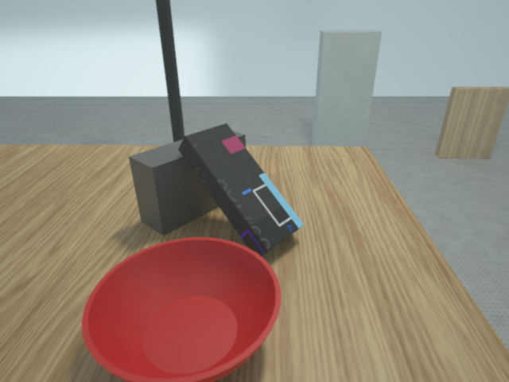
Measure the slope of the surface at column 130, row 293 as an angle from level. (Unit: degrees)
54
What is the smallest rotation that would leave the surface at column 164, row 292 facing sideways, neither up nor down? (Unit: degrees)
49
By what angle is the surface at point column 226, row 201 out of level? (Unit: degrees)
89
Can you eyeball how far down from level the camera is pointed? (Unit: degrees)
28
